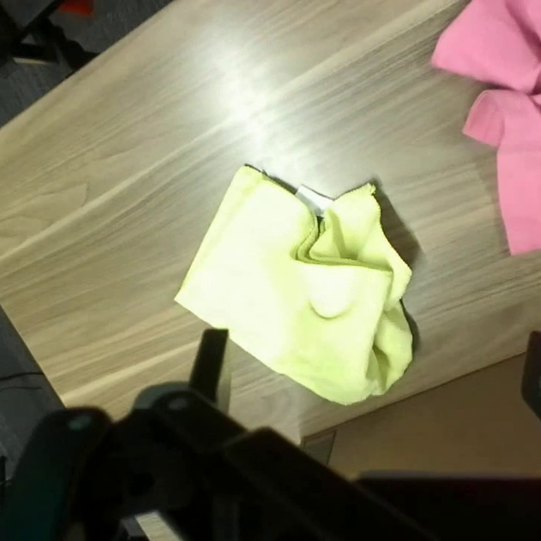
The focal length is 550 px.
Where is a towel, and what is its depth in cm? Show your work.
Location: (284, 252)
Edge pixels: (212, 223), (406, 320)
Span in pixels = √((406 - 212)² + (320 - 223)²) = 217 px
Physical span ≈ 19.9 cm
Distance = focal length × physical span / span in pixels = 550 × 19.9 / 217 = 50.4 cm
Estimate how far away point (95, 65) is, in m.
0.51
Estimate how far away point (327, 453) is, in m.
0.51
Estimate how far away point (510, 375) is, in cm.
46.1
